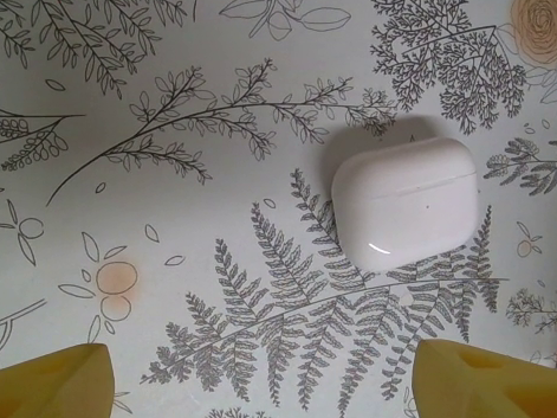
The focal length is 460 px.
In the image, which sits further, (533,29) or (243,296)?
(533,29)

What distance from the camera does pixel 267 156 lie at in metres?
0.17

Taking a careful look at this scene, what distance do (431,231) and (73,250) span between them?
0.404 ft

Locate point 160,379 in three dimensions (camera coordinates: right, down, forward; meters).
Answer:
(-0.041, 0.059, 0.158)

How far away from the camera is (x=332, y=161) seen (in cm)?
17.5

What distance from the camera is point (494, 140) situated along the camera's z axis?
20.5 centimetres

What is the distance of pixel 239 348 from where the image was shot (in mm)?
169

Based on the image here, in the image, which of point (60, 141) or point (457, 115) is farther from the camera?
point (457, 115)

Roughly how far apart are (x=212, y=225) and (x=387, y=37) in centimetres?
9.9

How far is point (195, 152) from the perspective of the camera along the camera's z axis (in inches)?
6.07

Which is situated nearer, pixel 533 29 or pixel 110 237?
pixel 110 237

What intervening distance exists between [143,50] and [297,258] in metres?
0.09

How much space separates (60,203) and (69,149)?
1.7 centimetres

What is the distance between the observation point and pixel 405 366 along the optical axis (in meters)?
0.20

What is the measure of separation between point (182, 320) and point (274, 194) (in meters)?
0.06

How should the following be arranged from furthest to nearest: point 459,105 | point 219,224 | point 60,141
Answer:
point 459,105 → point 219,224 → point 60,141

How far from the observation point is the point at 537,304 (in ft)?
0.74

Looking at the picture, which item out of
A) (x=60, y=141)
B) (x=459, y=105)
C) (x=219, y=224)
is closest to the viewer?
(x=60, y=141)

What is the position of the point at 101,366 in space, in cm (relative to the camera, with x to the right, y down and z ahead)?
(-3.4, 3.0, 8.8)

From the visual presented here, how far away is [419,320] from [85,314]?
0.13 m

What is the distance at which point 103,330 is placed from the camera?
14.9 cm

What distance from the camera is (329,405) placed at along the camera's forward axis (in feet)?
0.61

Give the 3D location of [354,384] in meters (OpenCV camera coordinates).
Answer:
(0.030, 0.071, 0.190)
